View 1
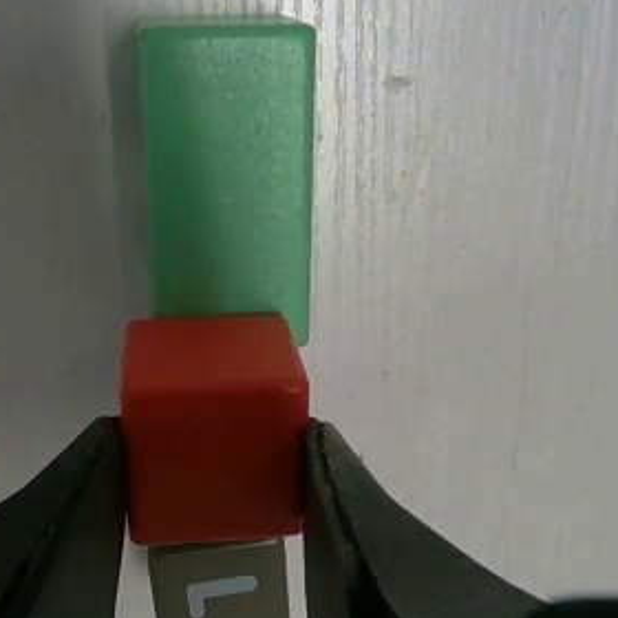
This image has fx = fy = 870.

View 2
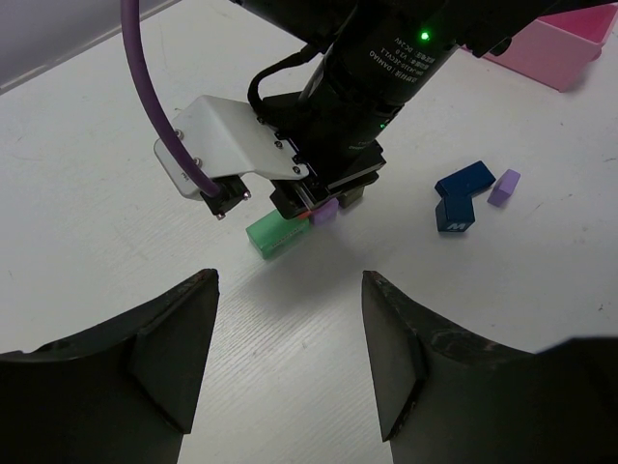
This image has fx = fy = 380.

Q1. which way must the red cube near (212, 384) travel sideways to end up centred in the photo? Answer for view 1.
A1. right

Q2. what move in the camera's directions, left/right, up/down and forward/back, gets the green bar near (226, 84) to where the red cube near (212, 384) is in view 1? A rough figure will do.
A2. 0 centimeters to the left, 5 centimeters down and 1 centimeter back

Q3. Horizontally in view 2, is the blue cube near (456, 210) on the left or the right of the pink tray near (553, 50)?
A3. left

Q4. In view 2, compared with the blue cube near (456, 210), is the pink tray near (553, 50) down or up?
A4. up

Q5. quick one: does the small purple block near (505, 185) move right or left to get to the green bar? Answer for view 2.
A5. left

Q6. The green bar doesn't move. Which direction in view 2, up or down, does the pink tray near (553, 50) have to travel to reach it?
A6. down

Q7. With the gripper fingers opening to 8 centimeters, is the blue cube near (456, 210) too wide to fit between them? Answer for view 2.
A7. no

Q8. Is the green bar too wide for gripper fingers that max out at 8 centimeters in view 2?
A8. no

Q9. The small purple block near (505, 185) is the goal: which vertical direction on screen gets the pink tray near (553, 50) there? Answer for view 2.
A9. down

